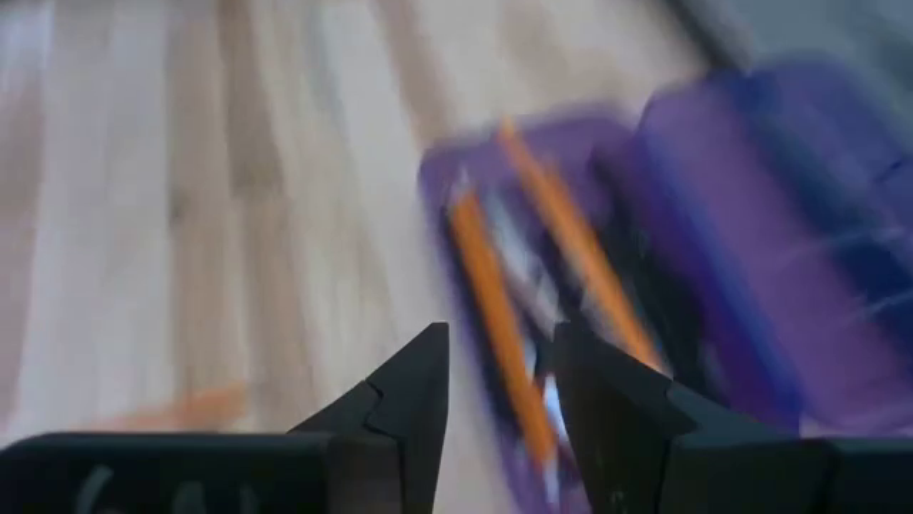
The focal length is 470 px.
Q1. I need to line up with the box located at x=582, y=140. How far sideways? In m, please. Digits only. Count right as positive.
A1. 0.067

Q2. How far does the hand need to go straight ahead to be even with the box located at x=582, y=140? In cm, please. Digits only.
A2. 20.8

